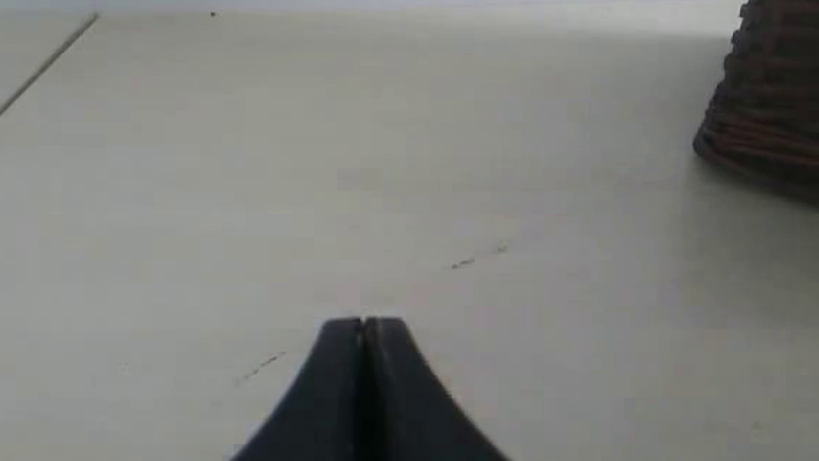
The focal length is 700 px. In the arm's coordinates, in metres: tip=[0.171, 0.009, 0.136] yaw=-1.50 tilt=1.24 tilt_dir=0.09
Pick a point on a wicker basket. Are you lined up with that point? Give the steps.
Wicker basket: pixel (769, 86)
Spot straight below the gripper: below the picture
Gap right in the picture: about 0.222 m
Gap up in the picture: about 0.269 m
Picture right, in the arm's axes = (cos(yaw), sin(yaw)) = (cos(-1.50), sin(-1.50)) = (0.071, -0.997)
Picture up, in the arm's axes = (-sin(yaw), cos(yaw)) = (0.997, 0.071)
Move = gap right * picture right + gap up * picture up = 0.222 * (0.071, -0.997) + 0.269 * (0.997, 0.071) = (0.284, -0.202) m
New position = tip + move = (0.171, 0.009) + (0.284, -0.202) = (0.455, -0.193) m
Distance to move = sqrt(0.284^2 + (-0.202)^2) = 0.349 m
Lined up (within 0.02 m)? 0.349 >= 0.02, so no
